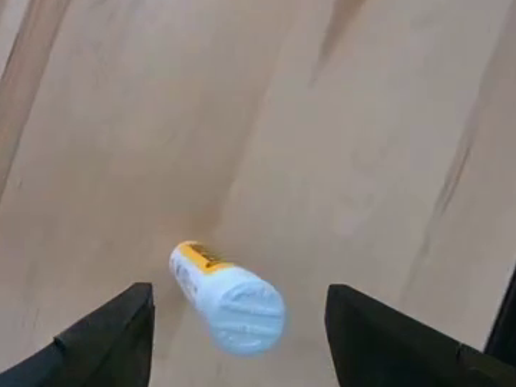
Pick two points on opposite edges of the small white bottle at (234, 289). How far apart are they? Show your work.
True span: about 1.7 cm
Endpoints: (199, 312), (256, 275)
Span in pixels = sqrt((256 - 199)^2 + (312 - 275)^2) = 68 px
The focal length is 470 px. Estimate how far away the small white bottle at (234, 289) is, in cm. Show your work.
Distance = focal length * true span / span in pixels = 470 * 1.7 / 68 = 11.8 cm
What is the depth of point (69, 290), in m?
0.178
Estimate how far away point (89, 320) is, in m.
0.083
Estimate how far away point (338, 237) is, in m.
0.198
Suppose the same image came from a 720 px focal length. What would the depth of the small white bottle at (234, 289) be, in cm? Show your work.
Distance = focal length * true span / span in pixels = 720 * 1.7 / 68 = 18.0 cm
